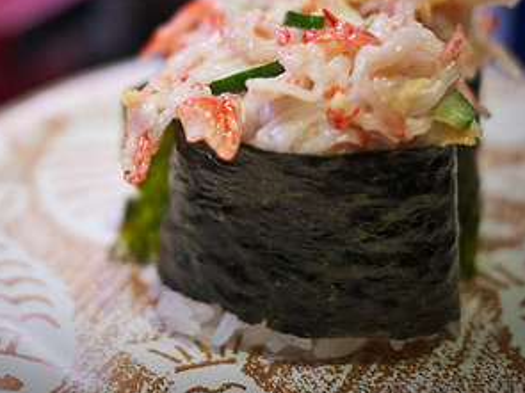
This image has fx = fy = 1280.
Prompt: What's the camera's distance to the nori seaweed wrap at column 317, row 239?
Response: Approximately 17.2 centimeters.

